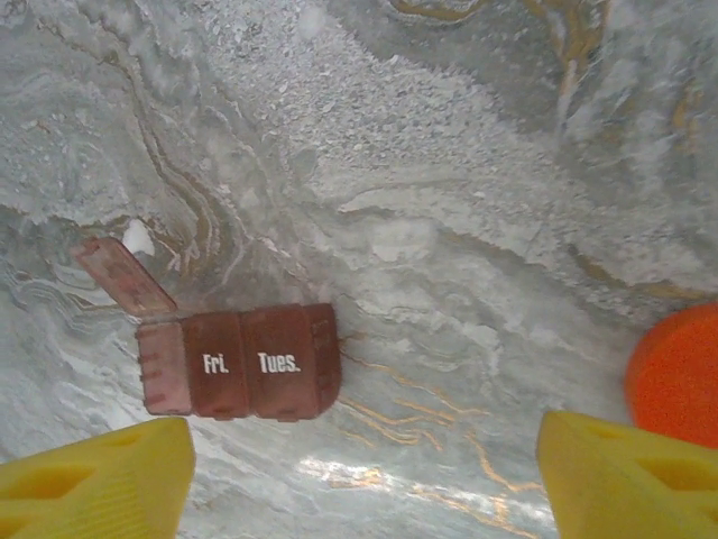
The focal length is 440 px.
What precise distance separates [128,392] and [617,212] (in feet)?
0.734

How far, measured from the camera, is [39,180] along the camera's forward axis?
240 mm

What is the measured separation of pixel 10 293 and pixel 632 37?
32.2cm

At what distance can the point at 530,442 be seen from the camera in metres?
0.141

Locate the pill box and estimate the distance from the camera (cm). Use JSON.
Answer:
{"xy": [241, 363], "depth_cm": 15.8}

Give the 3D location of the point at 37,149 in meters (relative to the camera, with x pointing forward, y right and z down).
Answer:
(0.240, -0.179, -0.067)

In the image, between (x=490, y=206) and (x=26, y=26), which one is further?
(x=26, y=26)

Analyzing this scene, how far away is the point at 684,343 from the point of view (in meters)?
0.109

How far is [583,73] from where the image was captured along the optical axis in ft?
0.434

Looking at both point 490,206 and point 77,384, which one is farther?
point 77,384

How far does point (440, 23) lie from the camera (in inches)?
5.88

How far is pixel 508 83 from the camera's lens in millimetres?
141

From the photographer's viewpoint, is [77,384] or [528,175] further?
[77,384]

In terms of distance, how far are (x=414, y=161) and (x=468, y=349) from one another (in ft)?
0.223

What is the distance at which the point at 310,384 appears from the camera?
5.84 inches

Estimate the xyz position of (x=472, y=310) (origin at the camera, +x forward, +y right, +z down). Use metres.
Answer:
(0.147, 0.038, 0.014)

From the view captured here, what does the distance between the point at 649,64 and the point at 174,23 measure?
0.191 metres

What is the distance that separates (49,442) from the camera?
24.2 cm
